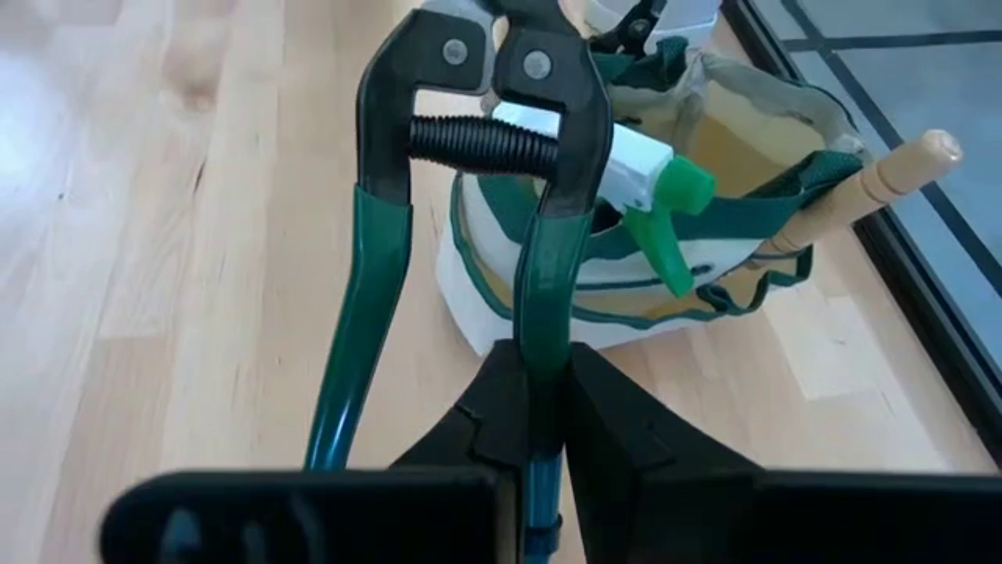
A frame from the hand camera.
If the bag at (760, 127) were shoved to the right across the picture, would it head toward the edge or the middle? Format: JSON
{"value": "the edge"}
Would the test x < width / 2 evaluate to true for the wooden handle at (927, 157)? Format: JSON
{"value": "no"}
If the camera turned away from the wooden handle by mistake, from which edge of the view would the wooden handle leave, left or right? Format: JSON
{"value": "right"}
